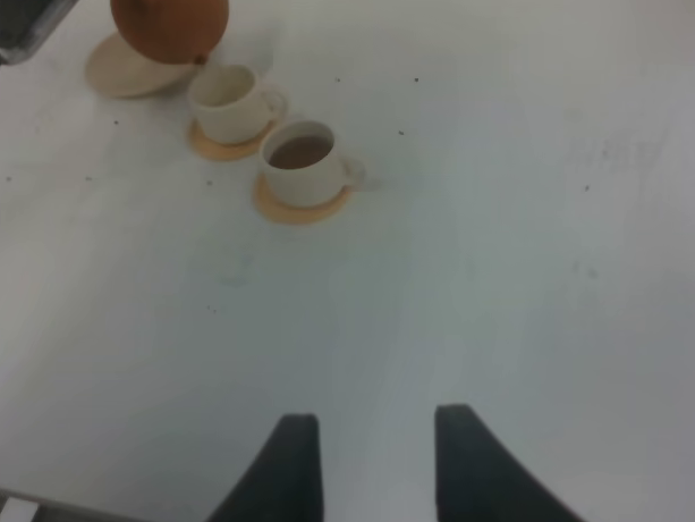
Q1. Estimate the distance from the camera to the point at (x=289, y=403).
(A) 0.41m (B) 0.23m
A1. (A)

Q2. How much distance separates the camera from the cream saucer seen at (x=116, y=70)?
(A) 0.29m (B) 1.00m (C) 0.66m (D) 0.44m
A2. (C)

Q3. distance camera the point at (x=112, y=464)
(A) 0.62m (B) 1.55m (C) 0.40m (D) 0.99m
A3. (C)

Q4. Would you say the point at (x=490, y=388) is behind the point at (x=110, y=260), depth-wise, from the camera's view?
(A) Yes (B) No
A4. (B)

Q5. In this image, is the point at (x=116, y=313) over 0.8m away from the camera?
(A) Yes (B) No
A5. (B)

Q6. The point at (x=291, y=149): less than 1m from camera?
(A) No (B) Yes
A6. (B)

